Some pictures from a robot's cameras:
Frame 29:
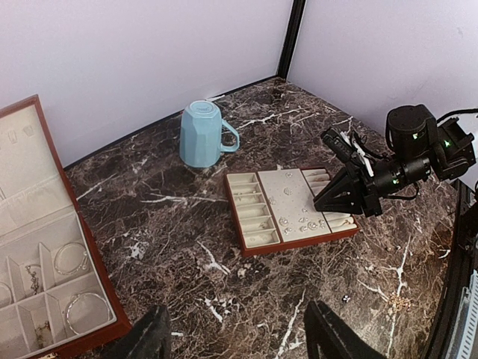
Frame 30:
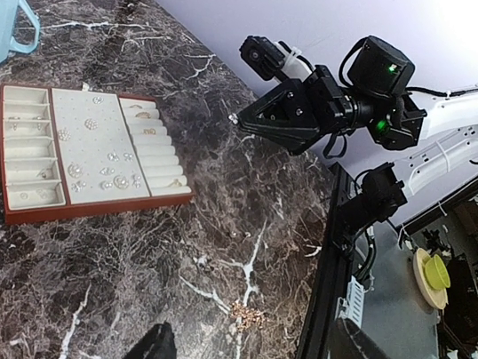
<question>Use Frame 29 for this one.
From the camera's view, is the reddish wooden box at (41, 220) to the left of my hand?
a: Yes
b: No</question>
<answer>a: Yes</answer>
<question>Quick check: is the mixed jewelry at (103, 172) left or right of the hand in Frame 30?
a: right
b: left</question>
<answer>b: left</answer>
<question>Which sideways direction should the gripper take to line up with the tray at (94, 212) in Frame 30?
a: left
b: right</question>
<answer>a: left</answer>
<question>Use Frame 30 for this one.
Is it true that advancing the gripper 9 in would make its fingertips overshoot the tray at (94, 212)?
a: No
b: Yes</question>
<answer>b: Yes</answer>
